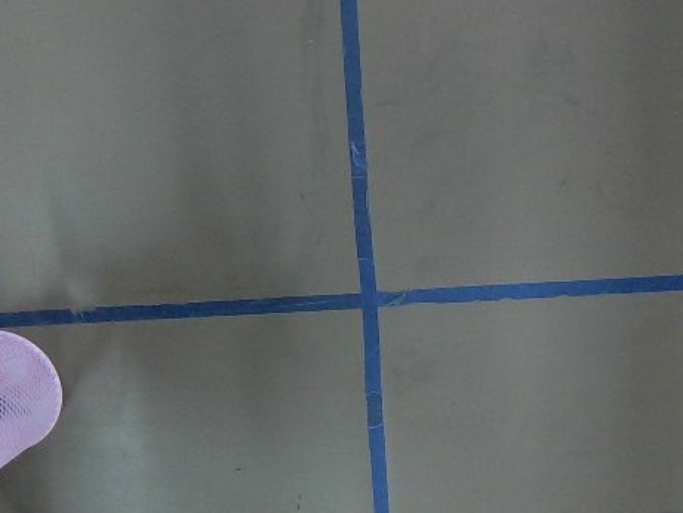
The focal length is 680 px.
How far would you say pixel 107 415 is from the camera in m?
0.466

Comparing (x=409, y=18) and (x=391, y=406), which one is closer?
(x=409, y=18)

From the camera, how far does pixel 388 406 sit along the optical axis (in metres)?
0.448

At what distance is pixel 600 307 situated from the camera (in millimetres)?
426

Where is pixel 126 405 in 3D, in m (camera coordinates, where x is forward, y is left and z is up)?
(0.464, 0.142, -0.099)

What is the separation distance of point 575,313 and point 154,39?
0.311 m

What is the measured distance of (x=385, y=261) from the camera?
43.5cm

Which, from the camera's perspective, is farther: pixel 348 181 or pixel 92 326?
pixel 92 326

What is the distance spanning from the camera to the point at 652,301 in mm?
422

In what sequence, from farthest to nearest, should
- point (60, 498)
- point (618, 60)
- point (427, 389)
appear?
point (60, 498)
point (427, 389)
point (618, 60)

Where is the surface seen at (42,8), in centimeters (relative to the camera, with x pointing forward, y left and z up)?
(43.2, 17.9, 14.9)

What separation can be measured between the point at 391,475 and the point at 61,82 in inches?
12.81

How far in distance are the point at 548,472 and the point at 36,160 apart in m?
0.386

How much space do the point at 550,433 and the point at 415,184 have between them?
0.187 metres

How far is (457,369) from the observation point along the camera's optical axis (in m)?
0.440

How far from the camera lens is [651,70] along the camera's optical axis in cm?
40.3

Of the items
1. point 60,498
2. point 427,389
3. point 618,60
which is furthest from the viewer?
point 60,498

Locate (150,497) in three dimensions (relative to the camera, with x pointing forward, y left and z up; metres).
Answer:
(0.472, 0.130, -0.164)

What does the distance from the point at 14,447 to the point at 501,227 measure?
321mm

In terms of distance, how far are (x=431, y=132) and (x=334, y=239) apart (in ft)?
0.295

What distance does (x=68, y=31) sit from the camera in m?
0.433

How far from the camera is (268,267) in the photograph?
0.442 m

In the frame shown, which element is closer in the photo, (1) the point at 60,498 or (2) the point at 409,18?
(2) the point at 409,18
